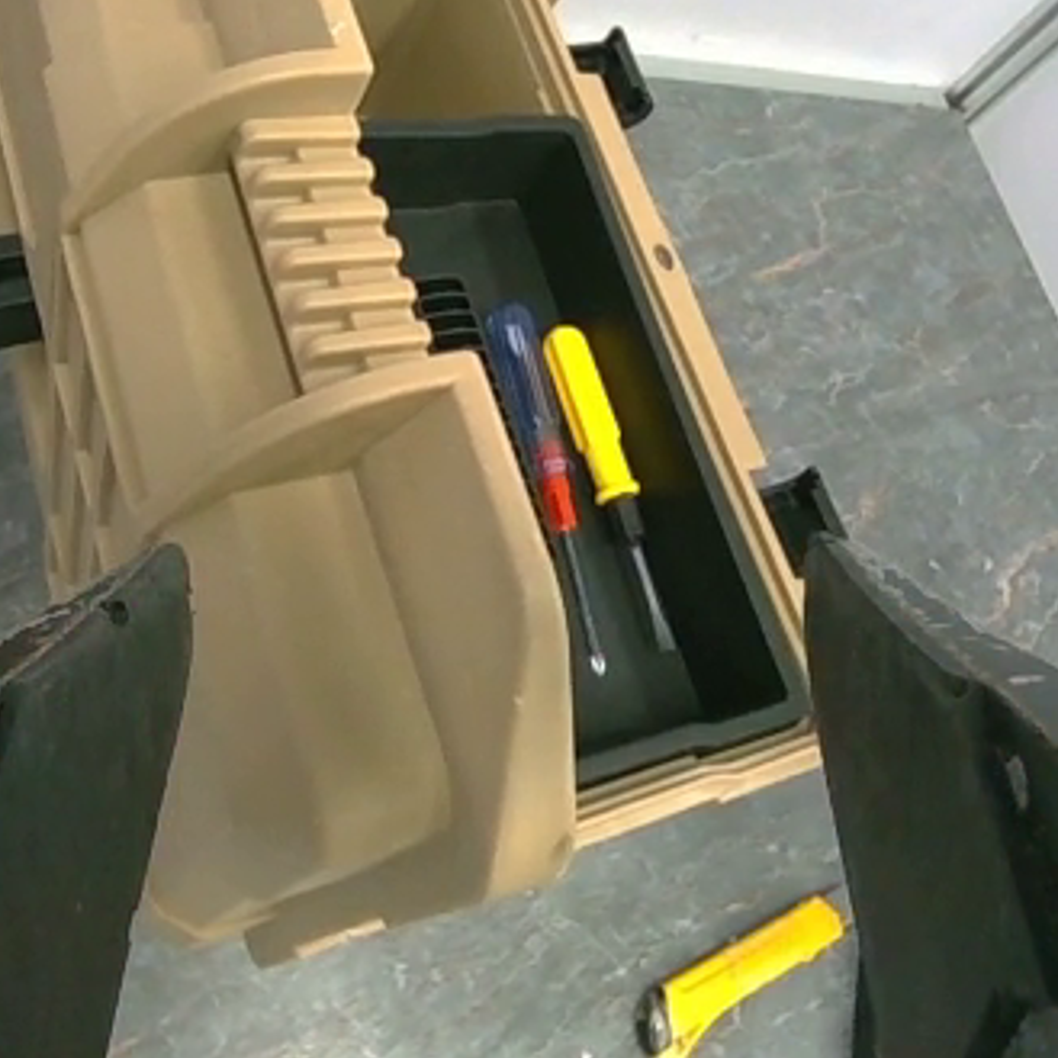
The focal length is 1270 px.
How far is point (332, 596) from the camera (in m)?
0.18
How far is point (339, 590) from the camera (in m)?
0.18
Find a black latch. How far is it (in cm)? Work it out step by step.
Position in the image: (609, 56)
Edges: (598, 43), (638, 124)
Apparent size = sqrt((638 - 598)**2 + (124 - 43)**2) = 90 px
Real size ~ 4.7 cm
Distance = focal length * real size / apparent size = 1270 * 4.7 / 90 = 66.3 cm
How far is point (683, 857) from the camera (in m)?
0.63
